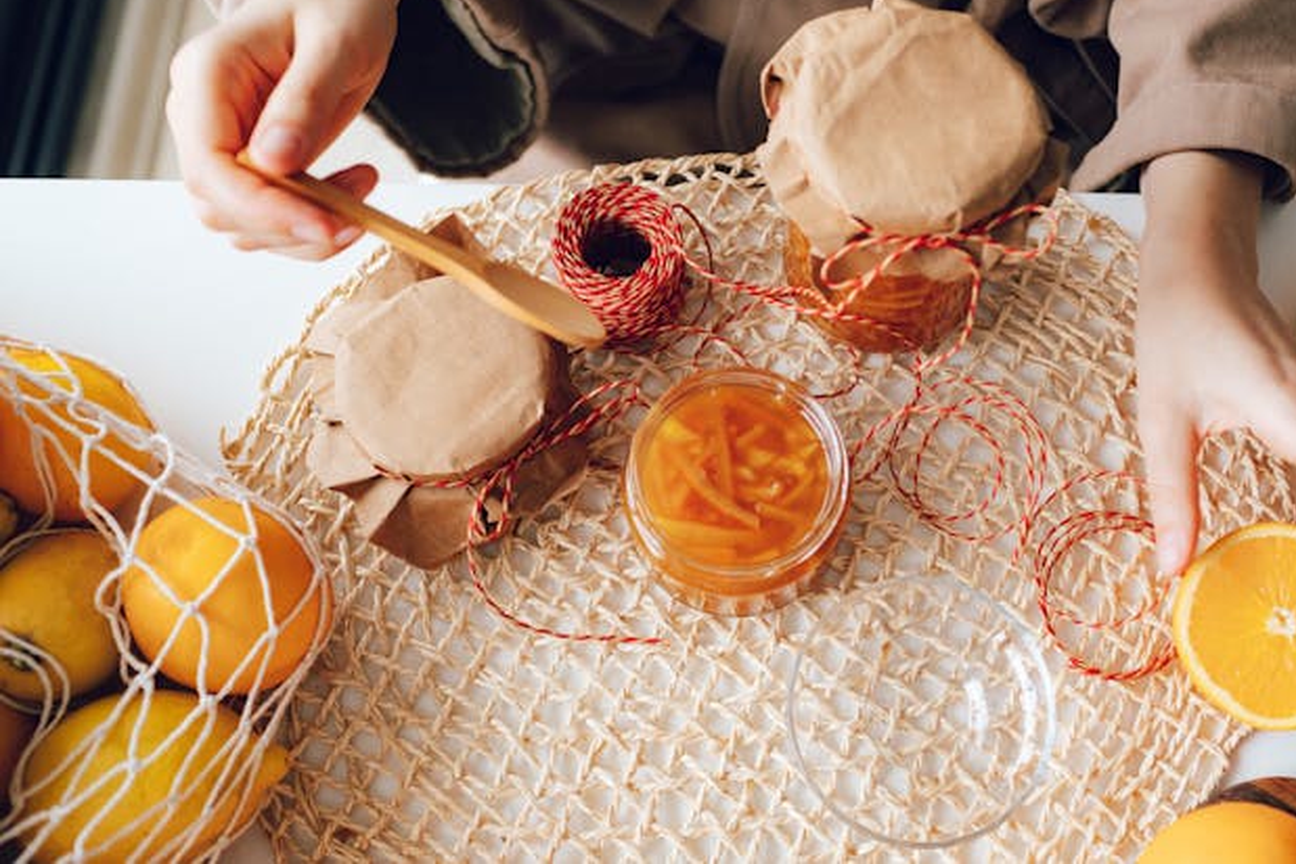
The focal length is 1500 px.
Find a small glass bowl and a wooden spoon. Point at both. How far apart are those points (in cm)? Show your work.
Small glass bowl: at (922, 712), depth ≈ 56.4 cm
Wooden spoon: at (461, 266), depth ≈ 51.4 cm
Gap across the image ≈ 23.2 cm
Depth gap = 56.4 - 51.4 = 5.0 cm
Total distance = √(gap across the image² + depth gap²) = √(23.2² + 5.0²) = 23.7 cm
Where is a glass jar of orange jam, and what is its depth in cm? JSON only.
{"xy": [738, 490], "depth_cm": 55.5}
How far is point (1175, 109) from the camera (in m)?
0.615
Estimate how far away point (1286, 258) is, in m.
0.640
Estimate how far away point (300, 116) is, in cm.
51.6
